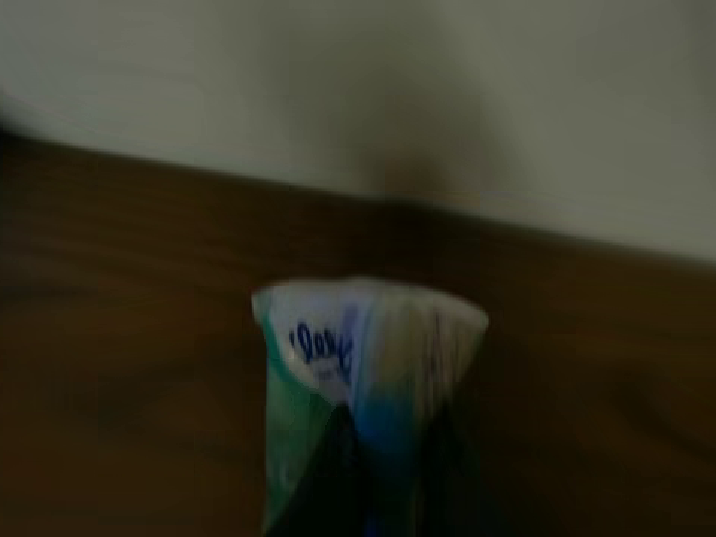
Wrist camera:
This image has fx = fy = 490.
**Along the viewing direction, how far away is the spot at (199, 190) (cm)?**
Approximately 23.3 centimeters

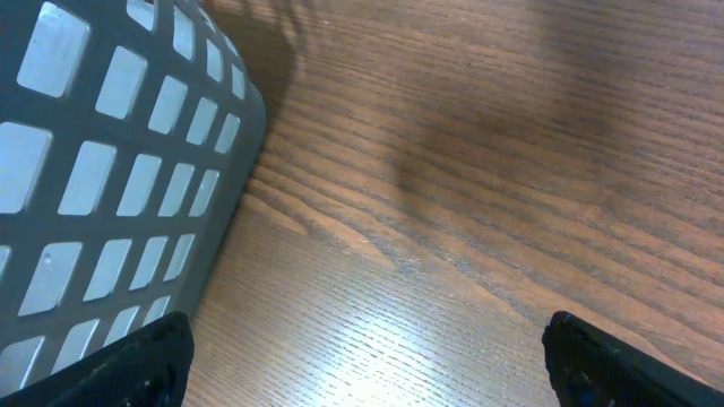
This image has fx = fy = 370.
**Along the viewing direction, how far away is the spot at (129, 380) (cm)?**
Approximately 7.6 centimeters

